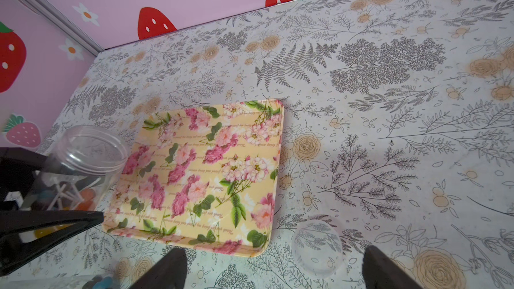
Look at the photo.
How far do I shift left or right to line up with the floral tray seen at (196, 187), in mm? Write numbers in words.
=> one hundred twenty-two millimetres to the left
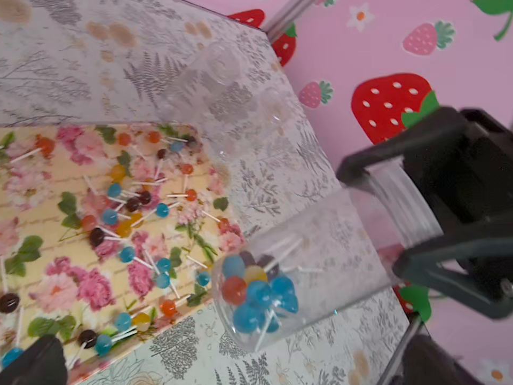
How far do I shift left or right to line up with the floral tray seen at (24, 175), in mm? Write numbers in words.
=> one hundred ninety-six millimetres to the left
